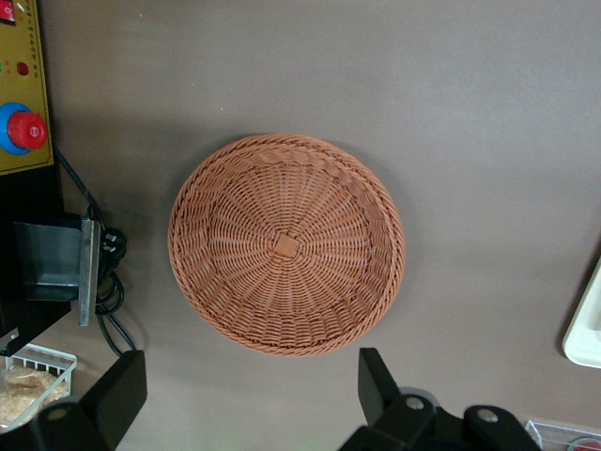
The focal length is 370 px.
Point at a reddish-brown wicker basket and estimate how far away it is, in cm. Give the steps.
Position in the image: (286, 241)
Edge pixels: (204, 161), (370, 327)
Size in pixels = sqrt((370 - 204)^2 + (327 - 161)^2) = 235 px
Actual size ≈ 29.1 cm
Distance from the camera = focal length * actual size / size in pixels = 370 * 29.1 / 235 = 45.8 cm
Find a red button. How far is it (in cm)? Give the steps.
Position in the image: (28, 131)
Edge pixels: (27, 112), (27, 147)
Size in pixels = 147 - 112 = 35 px
Actual size ≈ 4.0 cm
Distance from the camera = focal length * actual size / size in pixels = 370 * 4.0 / 35 = 42.3 cm
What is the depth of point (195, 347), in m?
0.576
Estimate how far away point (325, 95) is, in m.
0.431
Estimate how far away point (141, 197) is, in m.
0.500
